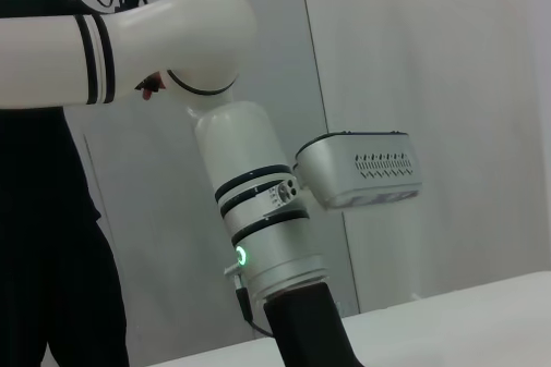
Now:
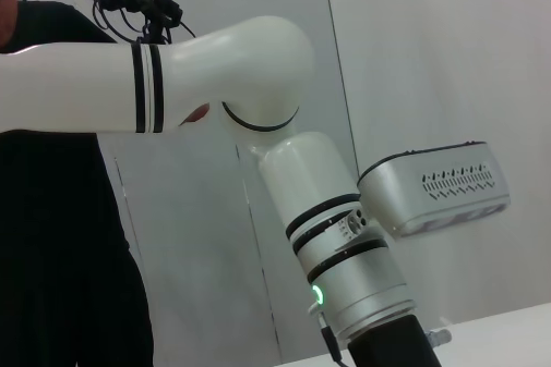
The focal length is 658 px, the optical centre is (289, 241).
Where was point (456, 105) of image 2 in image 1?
[427, 83]
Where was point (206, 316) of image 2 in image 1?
[180, 295]
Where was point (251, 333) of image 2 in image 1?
[225, 312]
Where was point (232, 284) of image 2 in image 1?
[206, 263]
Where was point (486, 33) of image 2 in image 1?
[456, 10]
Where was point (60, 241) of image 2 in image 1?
[28, 219]
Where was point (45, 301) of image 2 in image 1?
[13, 280]
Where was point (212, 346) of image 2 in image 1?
[186, 325]
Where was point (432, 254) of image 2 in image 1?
[404, 232]
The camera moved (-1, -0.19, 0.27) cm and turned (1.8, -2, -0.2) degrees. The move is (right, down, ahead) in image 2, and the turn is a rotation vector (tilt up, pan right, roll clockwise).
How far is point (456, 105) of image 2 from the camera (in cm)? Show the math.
Match in image 1: (427, 83)
Lens distortion: small
Corrected for the turn = (427, 83) rotated by (-1.8, 2, 0.2) degrees = (451, 104)
Disparity in x = 451 - 456 = -5 px, too small to triangulate
Estimated depth ≈ 140.5 cm
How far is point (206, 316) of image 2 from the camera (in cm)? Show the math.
Match in image 1: (180, 295)
Lens distortion: small
Corrected for the turn = (180, 295) rotated by (-1.8, 2, 0.2) degrees = (203, 315)
Disparity in x = 203 - 206 = -3 px, too small to triangulate
Estimated depth ≈ 211.8 cm
